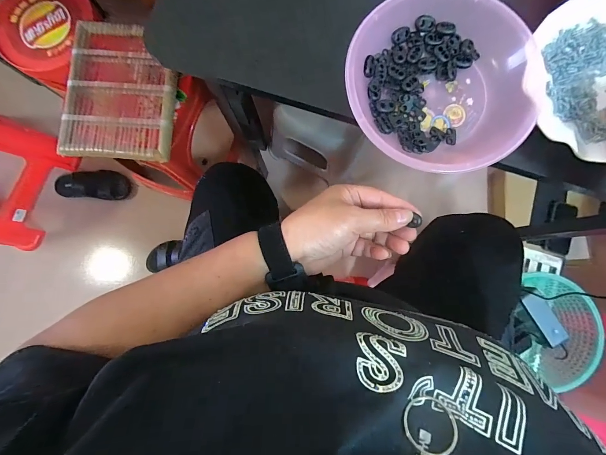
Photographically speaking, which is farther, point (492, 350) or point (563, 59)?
point (563, 59)

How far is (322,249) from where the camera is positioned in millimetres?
264

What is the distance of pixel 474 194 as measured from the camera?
100.1cm

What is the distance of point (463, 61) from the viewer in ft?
1.09

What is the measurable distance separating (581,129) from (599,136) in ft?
0.06

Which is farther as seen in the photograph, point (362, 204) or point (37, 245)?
point (37, 245)

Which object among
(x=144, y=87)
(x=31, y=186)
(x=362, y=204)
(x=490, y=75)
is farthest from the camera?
(x=31, y=186)

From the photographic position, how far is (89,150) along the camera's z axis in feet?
2.08

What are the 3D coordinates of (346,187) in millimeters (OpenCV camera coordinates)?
(43, -39, 298)

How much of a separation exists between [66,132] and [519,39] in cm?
78.8

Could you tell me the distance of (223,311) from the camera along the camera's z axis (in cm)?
24.2

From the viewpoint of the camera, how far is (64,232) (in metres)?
1.12

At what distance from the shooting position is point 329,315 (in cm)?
21.9

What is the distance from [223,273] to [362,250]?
0.14 m

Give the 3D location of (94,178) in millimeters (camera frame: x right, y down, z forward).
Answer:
(-677, -160, 989)

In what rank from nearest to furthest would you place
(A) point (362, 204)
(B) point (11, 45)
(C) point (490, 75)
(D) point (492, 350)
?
(D) point (492, 350)
(A) point (362, 204)
(C) point (490, 75)
(B) point (11, 45)

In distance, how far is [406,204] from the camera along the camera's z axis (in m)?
0.29

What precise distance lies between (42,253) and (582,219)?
176.1 centimetres

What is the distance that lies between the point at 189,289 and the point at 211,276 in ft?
0.07

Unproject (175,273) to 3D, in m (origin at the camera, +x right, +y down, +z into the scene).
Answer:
(-0.106, 0.038, 0.255)

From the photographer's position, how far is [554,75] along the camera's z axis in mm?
328

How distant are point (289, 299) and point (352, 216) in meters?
0.09
